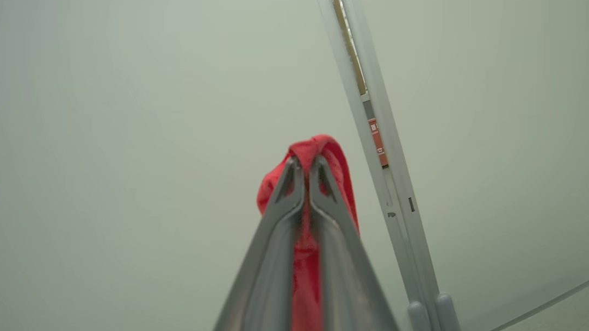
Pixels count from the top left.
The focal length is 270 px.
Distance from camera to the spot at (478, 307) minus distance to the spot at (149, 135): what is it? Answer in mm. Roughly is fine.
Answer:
111
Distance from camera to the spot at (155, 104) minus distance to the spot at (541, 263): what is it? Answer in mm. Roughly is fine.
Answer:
-116
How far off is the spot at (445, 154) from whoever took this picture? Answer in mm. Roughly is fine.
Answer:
595
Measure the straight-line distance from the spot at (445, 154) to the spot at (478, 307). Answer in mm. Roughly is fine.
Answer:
393
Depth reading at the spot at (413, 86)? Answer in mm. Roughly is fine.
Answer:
567
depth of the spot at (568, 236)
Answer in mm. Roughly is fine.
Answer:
646
